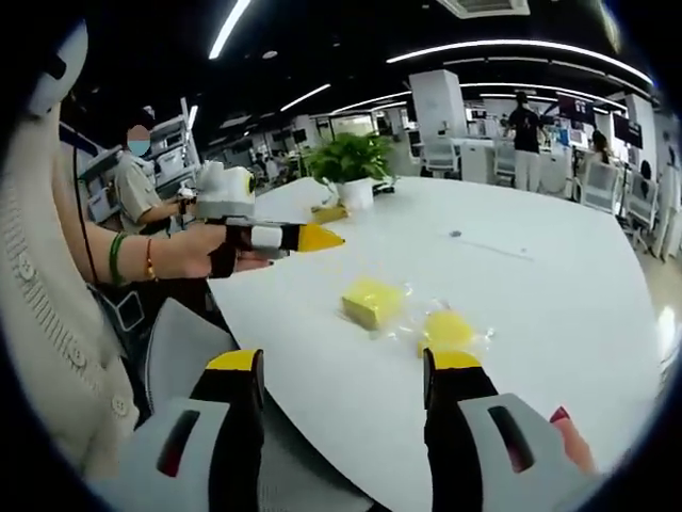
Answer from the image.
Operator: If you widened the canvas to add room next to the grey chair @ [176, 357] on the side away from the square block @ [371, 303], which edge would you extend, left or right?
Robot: left
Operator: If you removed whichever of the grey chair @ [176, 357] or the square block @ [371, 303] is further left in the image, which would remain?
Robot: the square block
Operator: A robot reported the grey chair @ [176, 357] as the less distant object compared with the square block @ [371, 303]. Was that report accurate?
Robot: yes
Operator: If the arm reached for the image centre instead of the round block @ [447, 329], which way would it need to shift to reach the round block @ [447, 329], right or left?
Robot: right
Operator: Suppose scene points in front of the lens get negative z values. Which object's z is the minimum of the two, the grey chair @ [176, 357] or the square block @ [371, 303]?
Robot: the square block
